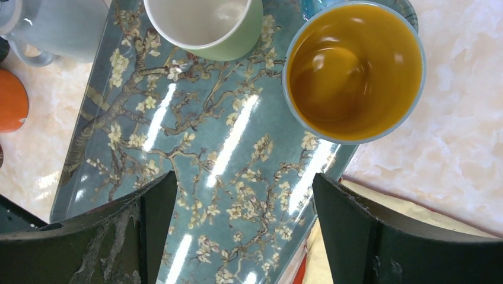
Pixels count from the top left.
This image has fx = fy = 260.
> After giving the photo a quarter turn to the right, is the gripper below or above the orange mug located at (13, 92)?
below
> If the robot kept only the left half of the image, would the orange mug still be visible?
yes
